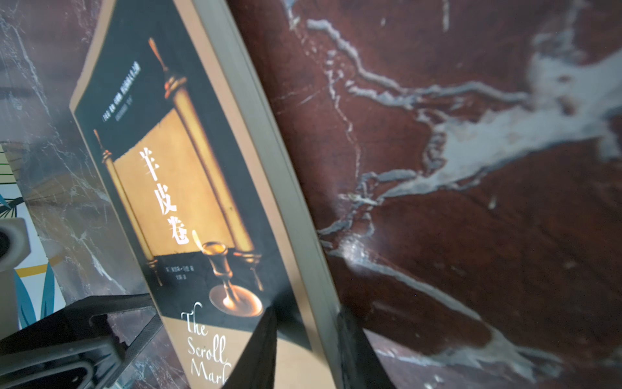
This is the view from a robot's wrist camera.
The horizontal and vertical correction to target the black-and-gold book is 2.1 inches left and 3.0 inches up.
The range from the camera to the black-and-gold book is 3.5 inches.
